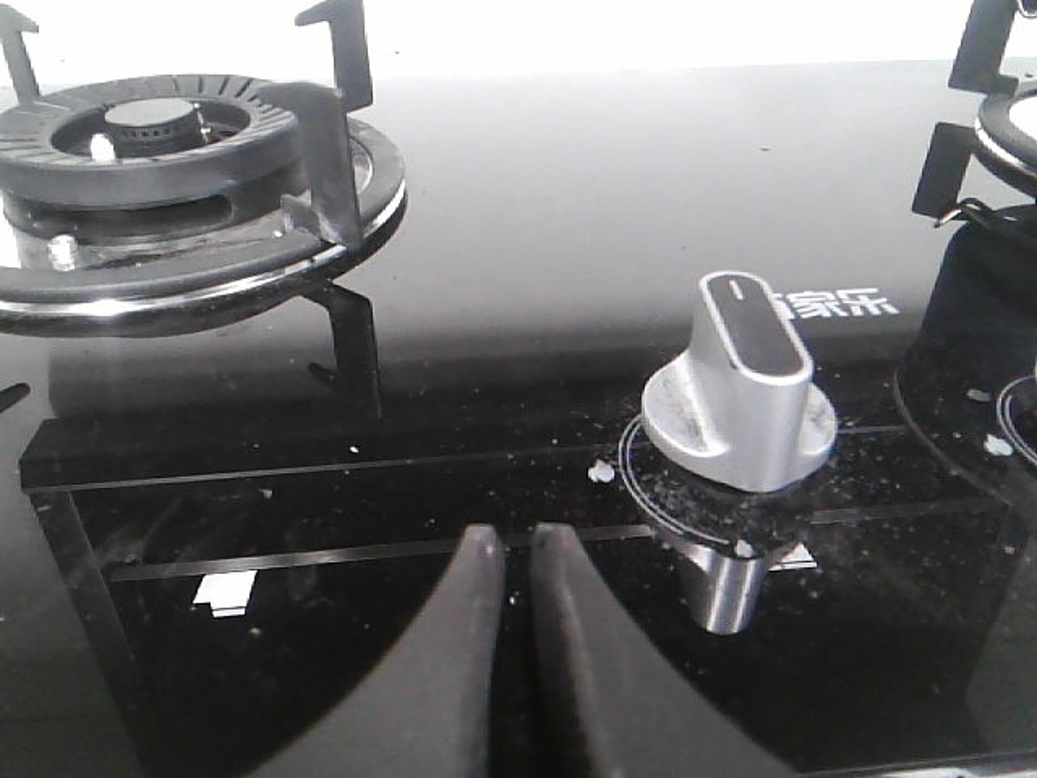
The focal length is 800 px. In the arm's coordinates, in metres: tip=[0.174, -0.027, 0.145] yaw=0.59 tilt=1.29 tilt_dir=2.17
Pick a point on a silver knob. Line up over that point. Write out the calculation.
Silver knob: at (738, 397)
Where the gripper would land: (519, 736)
Offset right in the image ~ 0.046 m
Offset up in the image ~ 0.055 m
Image right, in the arm's axes = (cos(yaw), sin(yaw)) = (cos(0.59), sin(0.59)) = (0.831, 0.556)
Image up, in the arm's axes = (-sin(yaw), cos(yaw)) = (-0.556, 0.831)
Move = offset right * image right + offset up * image up = 0.046 * (0.831, 0.556) + 0.055 * (-0.556, 0.831) = (0.008, 0.071) m
Goal = tip + move = (0.174, -0.027) + (0.008, 0.071) = (0.182, 0.044) m
Length of the move = sqrt(0.008**2 + 0.071**2) = 0.071 m
Already lined up (within 0.02 m)? 0.071 >= 0.02, so no
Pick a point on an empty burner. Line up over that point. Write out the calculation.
Empty burner: at (156, 162)
Where the gripper would land: (519, 736)
Offset right in the image ~ -0.129 m
Offset up in the image ~ 0.199 m
Image right, in the arm's axes = (cos(yaw), sin(yaw)) = (cos(0.59), sin(0.59)) = (0.831, 0.556)
Image up, in the arm's axes = (-sin(yaw), cos(yaw)) = (-0.556, 0.831)
Move = offset right * image right + offset up * image up = -0.129 * (0.831, 0.556) + 0.199 * (-0.556, 0.831) = (-0.218, 0.094) m
Goal = tip + move = (0.174, -0.027) + (-0.218, 0.094) = (-0.044, 0.067) m
Length of the move = sqrt((-0.218)**2 + 0.094**2) = 0.237 m
Already lined up (within 0.02 m)? 0.237 >= 0.02, so no
